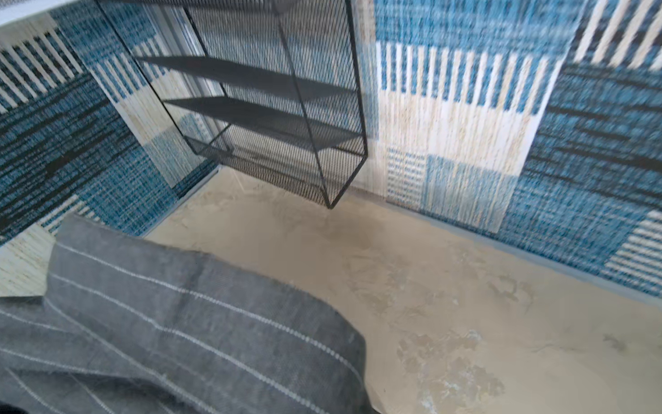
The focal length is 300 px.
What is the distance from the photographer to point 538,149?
374 millimetres

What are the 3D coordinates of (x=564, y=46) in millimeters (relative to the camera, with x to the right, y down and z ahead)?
(232, -148, 302)

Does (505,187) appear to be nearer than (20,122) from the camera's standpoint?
Yes

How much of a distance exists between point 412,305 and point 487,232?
0.186 m

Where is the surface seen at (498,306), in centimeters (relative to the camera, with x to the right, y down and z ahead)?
(23.0, 12.8, 40.0)

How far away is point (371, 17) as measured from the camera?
39.6 centimetres

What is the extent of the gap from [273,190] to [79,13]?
39.6cm

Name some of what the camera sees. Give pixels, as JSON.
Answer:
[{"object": "rack", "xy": [269, 100]}]

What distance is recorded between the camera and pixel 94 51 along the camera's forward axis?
20.93 inches

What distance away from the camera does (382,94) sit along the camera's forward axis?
45.5cm

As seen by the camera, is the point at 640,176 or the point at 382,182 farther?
the point at 382,182

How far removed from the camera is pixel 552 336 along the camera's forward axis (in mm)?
365

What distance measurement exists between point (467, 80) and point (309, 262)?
332 mm

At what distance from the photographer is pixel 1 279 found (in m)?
0.505

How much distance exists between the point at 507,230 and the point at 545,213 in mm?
62

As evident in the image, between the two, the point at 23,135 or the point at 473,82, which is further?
the point at 23,135

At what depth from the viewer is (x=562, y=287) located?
40.1 centimetres

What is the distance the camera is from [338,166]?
0.523 m
